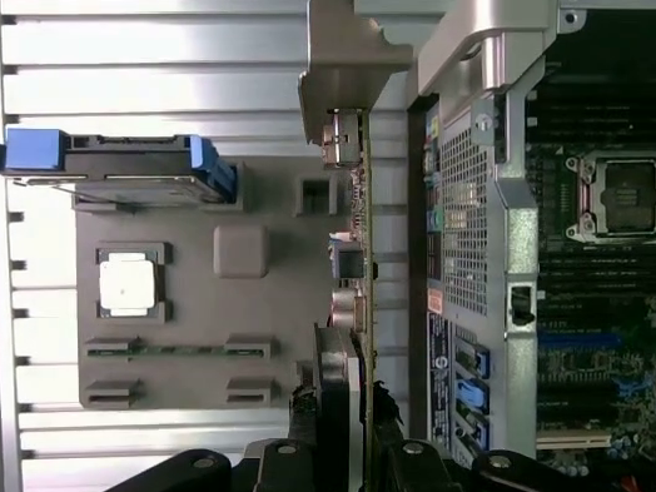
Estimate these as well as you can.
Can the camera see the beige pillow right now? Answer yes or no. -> no
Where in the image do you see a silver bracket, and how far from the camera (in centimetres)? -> (344, 53), 11.7 centimeters
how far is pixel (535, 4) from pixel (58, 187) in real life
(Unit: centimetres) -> 26.8 centimeters
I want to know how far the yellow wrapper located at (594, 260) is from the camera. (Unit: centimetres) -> can't see any yellow wrapper
